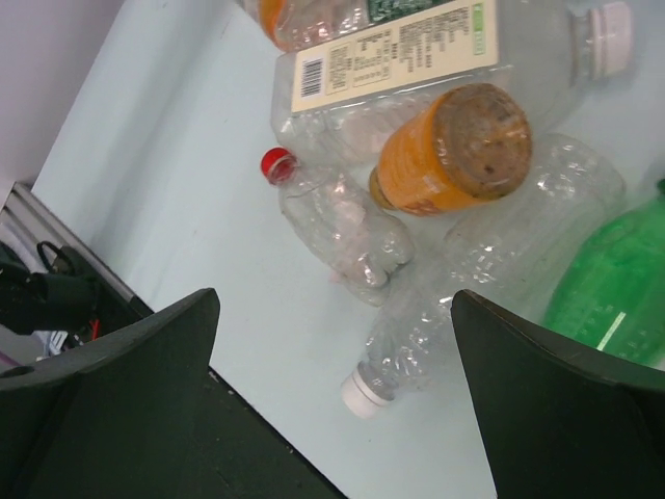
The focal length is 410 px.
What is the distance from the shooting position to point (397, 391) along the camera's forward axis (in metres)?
0.256

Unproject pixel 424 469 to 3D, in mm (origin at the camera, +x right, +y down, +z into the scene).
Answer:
(60, 150, 278)

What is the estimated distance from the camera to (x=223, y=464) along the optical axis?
35.1 cm

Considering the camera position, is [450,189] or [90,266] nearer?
[450,189]

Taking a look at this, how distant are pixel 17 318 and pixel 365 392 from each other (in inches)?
13.76

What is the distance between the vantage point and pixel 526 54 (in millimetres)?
230

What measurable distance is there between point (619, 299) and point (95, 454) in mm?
229

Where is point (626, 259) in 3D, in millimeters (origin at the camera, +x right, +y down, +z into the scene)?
(149, 4, 207)

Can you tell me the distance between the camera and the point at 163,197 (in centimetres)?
46.4

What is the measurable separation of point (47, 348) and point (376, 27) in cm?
53.1

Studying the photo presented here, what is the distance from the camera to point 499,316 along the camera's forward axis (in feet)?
0.365

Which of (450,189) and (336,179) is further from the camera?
(336,179)

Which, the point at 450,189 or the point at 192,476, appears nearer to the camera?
the point at 450,189

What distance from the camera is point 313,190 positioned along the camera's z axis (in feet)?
1.046

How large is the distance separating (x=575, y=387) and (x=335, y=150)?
265mm

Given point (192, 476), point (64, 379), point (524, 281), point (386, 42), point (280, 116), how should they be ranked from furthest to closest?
point (192, 476), point (280, 116), point (386, 42), point (524, 281), point (64, 379)

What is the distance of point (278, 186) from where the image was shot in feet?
1.125

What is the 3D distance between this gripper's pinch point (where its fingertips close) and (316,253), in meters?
0.158

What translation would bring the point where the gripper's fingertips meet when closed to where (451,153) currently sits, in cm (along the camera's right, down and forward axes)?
(5.7, -6.5, 5.0)

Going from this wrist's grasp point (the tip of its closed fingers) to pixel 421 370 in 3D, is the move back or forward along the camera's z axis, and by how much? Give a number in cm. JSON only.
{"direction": "forward", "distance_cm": 9.6}

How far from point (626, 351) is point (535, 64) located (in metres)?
0.163

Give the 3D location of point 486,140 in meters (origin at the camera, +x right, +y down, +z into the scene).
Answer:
(0.076, -0.056, 0.205)

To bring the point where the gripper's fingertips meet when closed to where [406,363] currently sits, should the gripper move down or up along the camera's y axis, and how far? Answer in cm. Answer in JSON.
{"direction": "down", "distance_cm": 5.1}

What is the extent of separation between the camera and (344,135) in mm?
295

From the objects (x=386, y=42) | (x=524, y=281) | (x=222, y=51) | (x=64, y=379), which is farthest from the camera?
(x=222, y=51)

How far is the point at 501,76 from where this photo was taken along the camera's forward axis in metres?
0.231

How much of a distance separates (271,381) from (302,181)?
0.171 meters
